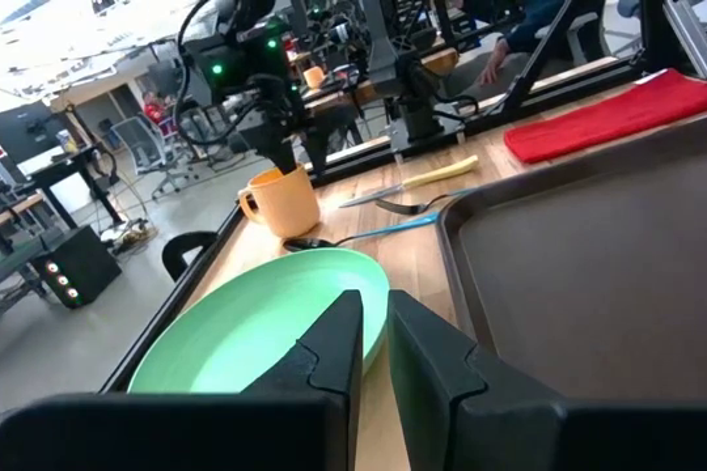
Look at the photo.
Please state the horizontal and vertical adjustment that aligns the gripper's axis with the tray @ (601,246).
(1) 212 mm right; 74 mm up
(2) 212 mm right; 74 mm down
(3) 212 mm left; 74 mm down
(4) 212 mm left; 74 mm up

(2) 212 mm right; 74 mm down

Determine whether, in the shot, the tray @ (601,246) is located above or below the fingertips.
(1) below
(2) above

(2) above

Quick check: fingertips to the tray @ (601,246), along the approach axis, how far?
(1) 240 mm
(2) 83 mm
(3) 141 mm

(1) 240 mm

